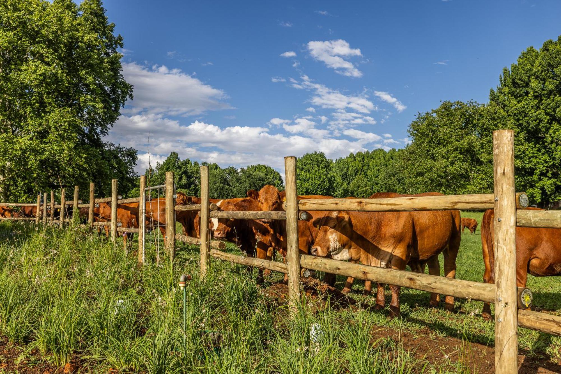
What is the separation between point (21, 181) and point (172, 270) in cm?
2222

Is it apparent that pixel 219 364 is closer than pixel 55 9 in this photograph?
Yes

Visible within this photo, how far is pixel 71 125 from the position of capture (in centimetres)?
2288

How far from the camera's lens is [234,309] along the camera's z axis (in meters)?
4.65

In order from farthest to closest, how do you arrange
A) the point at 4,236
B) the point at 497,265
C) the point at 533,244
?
the point at 4,236 → the point at 533,244 → the point at 497,265

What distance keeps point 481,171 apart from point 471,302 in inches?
1431

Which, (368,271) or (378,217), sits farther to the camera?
(378,217)

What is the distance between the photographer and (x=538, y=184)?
3128 centimetres

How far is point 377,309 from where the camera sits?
5984mm

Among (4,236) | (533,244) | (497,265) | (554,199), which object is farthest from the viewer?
(554,199)

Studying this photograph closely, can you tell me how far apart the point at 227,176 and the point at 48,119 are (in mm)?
49388

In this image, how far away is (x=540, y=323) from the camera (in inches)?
125

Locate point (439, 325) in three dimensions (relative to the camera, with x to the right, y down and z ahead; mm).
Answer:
(2154, 1867, 5594)

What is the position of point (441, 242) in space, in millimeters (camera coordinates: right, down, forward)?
(2792, 961, 7188)

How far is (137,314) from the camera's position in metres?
4.88

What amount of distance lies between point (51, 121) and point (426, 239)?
2138 cm

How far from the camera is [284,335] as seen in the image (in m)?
4.23

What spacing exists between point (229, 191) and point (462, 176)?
38.4 metres

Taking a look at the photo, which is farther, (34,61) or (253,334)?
(34,61)

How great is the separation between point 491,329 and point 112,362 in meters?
4.51

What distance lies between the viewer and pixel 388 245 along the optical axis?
6.50 meters

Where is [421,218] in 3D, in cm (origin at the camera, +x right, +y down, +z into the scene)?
(237, 53, 693)

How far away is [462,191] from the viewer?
1638 inches
